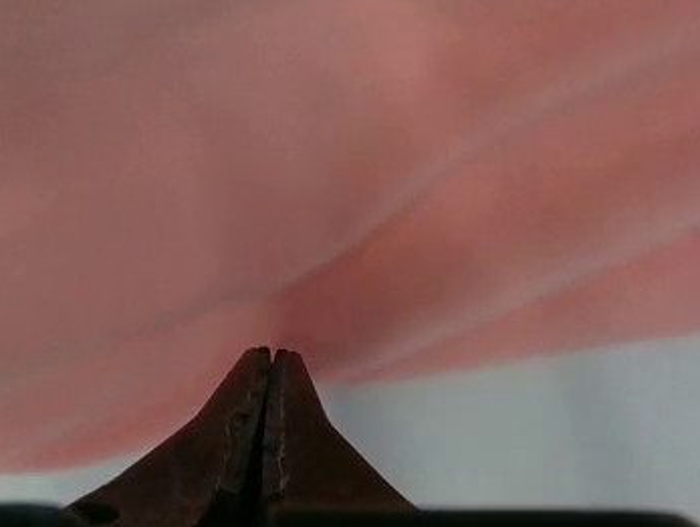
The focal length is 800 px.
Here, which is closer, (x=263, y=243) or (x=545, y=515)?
(x=545, y=515)

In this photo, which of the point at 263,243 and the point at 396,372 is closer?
the point at 263,243

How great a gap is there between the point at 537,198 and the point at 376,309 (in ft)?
0.126

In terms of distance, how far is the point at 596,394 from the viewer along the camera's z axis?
19.8 centimetres

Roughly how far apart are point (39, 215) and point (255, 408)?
0.065m

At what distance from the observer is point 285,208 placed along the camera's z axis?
0.147 m

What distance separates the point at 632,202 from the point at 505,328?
3.9cm

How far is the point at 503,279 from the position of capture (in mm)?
162

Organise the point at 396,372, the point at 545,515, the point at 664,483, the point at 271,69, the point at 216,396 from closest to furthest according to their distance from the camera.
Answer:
the point at 545,515, the point at 216,396, the point at 271,69, the point at 396,372, the point at 664,483

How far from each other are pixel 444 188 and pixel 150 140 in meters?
0.056

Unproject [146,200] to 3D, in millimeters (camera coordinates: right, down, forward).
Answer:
(-38, -12, 146)

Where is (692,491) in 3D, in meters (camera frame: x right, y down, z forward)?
(0.092, 0.061, 0.217)

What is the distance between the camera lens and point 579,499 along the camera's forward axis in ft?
0.696

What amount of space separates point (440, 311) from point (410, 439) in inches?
1.84

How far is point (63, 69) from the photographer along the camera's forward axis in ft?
0.457

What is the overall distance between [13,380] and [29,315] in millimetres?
16

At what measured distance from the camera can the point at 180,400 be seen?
16.5cm

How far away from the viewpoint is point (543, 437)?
0.662ft

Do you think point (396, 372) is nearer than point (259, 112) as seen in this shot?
No

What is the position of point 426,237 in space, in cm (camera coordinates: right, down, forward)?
(1.5, -0.5, 15.6)

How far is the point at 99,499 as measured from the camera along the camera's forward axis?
3.07 inches

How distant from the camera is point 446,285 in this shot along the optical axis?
6.33 inches

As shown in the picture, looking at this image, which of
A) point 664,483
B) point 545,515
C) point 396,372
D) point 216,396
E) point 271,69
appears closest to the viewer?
point 545,515
